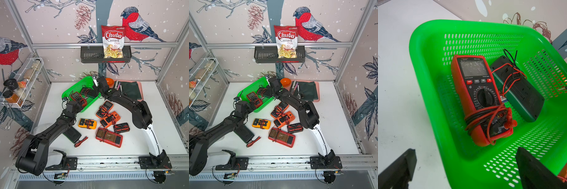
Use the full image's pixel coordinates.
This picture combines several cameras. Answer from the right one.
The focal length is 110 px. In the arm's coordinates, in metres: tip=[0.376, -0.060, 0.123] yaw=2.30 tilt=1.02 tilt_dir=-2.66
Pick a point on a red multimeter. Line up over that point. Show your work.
Red multimeter: pixel (479, 100)
Going straight down, the gripper lands at: (460, 152)
Offset right in the image ≈ 0.047 m
Offset up in the image ≈ 0.079 m
Image right, in the arm's axes = (cos(yaw), sin(yaw)) = (cos(2.30), sin(2.30)) = (-0.666, 0.746)
Image up, in the arm's axes = (-sin(yaw), cos(yaw)) = (-0.746, -0.666)
Move = offset right · image right + offset up · image up = 0.047 · (-0.666, 0.746) + 0.079 · (-0.746, -0.666) = (-0.090, -0.018) m
New position = tip + move = (0.376, -0.060) + (-0.090, -0.018) = (0.286, -0.078) m
Length of the move = √((-0.090)² + (-0.018)²) = 0.092 m
Lined up before the move (within 0.02 m)? 0.092 ≥ 0.02, so no
